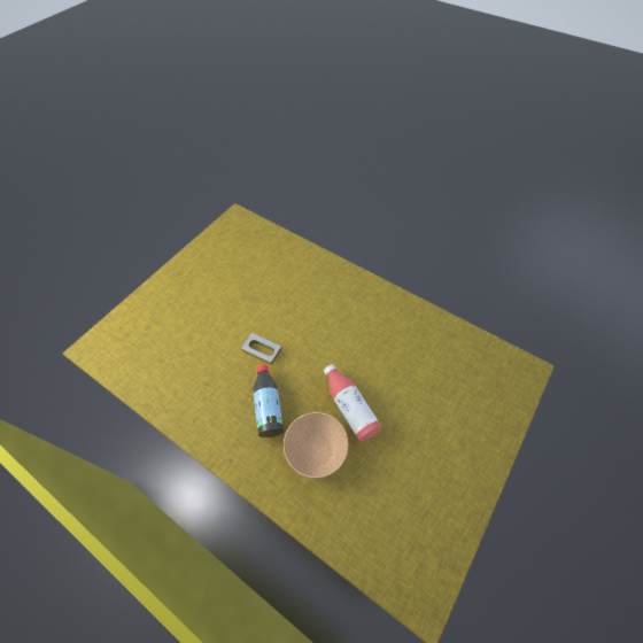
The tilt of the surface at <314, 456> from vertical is 90 degrees.
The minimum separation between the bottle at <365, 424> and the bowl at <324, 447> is 1.0 inches.
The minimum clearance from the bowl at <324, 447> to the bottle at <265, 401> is 0.7 inches.
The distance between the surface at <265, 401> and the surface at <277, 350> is 6.2 inches.
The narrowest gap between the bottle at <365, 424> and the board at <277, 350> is 5.3 inches.
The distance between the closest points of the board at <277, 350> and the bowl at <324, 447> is 7.0 inches.
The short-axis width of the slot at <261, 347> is 1.0 inches.
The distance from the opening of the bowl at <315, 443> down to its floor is 2.0 inches.
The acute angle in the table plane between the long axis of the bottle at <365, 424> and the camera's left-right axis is 60 degrees.
